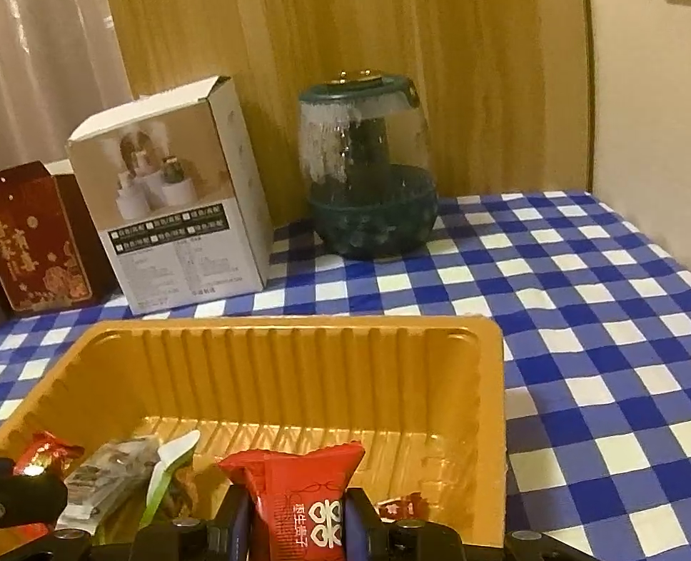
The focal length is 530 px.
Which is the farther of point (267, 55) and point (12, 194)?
point (267, 55)

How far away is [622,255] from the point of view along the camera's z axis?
463 millimetres

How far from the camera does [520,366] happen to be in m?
0.345

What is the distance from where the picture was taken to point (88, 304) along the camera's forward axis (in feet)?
1.670

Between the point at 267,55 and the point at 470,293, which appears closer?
the point at 470,293

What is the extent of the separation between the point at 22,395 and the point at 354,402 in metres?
0.294

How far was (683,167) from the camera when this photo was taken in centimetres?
42.1

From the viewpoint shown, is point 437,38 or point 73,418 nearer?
point 73,418

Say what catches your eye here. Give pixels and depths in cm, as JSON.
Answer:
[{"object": "orange tray", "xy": [489, 378], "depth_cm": 24.2}]

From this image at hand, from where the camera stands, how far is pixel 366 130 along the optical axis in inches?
17.50

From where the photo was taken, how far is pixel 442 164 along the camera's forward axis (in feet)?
1.938

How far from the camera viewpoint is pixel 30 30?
1.158 m

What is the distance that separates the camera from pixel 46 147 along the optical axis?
133.0 cm

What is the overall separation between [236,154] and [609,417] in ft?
1.192

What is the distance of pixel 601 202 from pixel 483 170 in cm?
14.5

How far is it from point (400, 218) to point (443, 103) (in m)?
0.169

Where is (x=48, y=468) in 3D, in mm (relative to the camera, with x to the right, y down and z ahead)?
(-116, 71, 177)

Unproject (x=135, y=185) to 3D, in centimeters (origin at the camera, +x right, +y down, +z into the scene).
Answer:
(-17.4, -8.5, 42.4)
